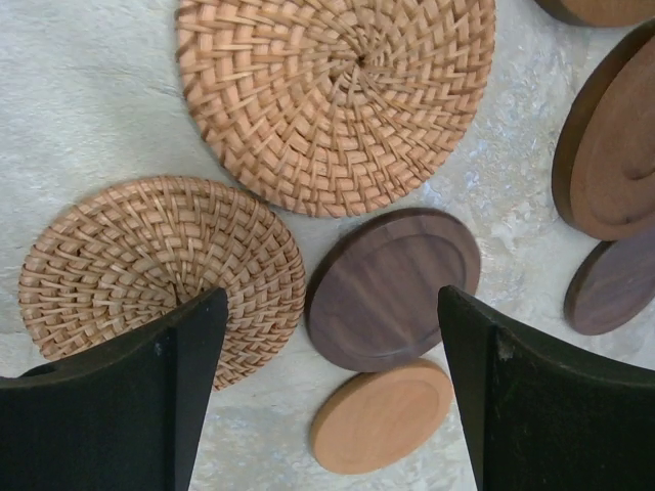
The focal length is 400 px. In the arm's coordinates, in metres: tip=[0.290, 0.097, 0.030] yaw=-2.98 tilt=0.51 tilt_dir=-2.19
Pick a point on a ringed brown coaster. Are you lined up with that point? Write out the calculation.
Ringed brown coaster: pixel (146, 244)
Going straight down, the gripper lands at: (311, 263)
Gap right in the image ≈ -0.058 m
Gap up in the image ≈ 0.025 m
Image right, in the arm's axes = (cos(yaw), sin(yaw)) = (cos(-2.98), sin(-2.98)) = (-0.987, -0.161)
Image up, in the arm's axes = (-sin(yaw), cos(yaw)) = (0.161, -0.987)
Move = gap right × image right + gap up × image up = -0.058 × (-0.987, -0.161) + 0.025 × (0.161, -0.987) = (0.061, -0.015) m
Target = tip + move = (0.290, 0.097) + (0.061, -0.015) = (0.351, 0.082) m
Distance to move = √(0.061² + (-0.015)²) = 0.063 m
Lined up (within 0.02 m)? 0.063 ≥ 0.02, so no
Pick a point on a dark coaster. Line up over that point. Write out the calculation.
Dark coaster: pixel (374, 288)
Going straight down, the gripper lands at: (311, 263)
Gap right in the image ≈ 0.029 m
Gap up in the image ≈ -0.018 m
Image right, in the arm's axes = (cos(yaw), sin(yaw)) = (cos(-2.98), sin(-2.98)) = (-0.987, -0.161)
Image up, in the arm's axes = (-sin(yaw), cos(yaw)) = (0.161, -0.987)
Move = gap right × image right + gap up × image up = 0.029 × (-0.987, -0.161) + (-0.018) × (0.161, -0.987) = (-0.032, 0.013) m
Target = tip + move = (0.290, 0.097) + (-0.032, 0.013) = (0.258, 0.110) m
Distance to move = √((-0.032)² + 0.013²) = 0.035 m
Lined up before the move (within 0.02 m)? 0.035 ≥ 0.02, so no
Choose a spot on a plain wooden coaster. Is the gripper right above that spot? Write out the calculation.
Plain wooden coaster: pixel (604, 166)
Going straight down, the gripper lands at: (311, 263)
Gap right in the image ≈ 0.146 m
Gap up in the image ≈ 0.027 m
Image right, in the arm's axes = (cos(yaw), sin(yaw)) = (cos(-2.98), sin(-2.98)) = (-0.987, -0.161)
Image up, in the arm's axes = (-sin(yaw), cos(yaw)) = (0.161, -0.987)
Move = gap right × image right + gap up × image up = 0.146 × (-0.987, -0.161) + 0.027 × (0.161, -0.987) = (-0.140, -0.050) m
Target = tip + move = (0.290, 0.097) + (-0.140, -0.050) = (0.150, 0.047) m
Distance to move = √((-0.140)² + (-0.050)²) = 0.149 m
Lined up (within 0.02 m)? 0.149 ≥ 0.02, so no
